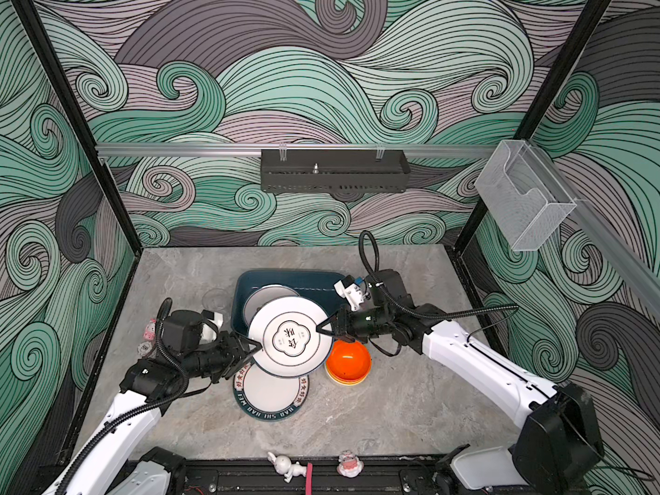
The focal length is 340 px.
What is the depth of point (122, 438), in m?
0.461
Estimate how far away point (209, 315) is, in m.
0.742
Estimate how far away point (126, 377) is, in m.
0.529
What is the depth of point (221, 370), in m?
0.668
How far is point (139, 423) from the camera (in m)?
0.484
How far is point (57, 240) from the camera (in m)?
0.852
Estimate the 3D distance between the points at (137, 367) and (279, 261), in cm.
73.0
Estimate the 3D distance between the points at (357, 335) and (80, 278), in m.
0.770
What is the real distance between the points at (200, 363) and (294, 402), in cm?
33.8
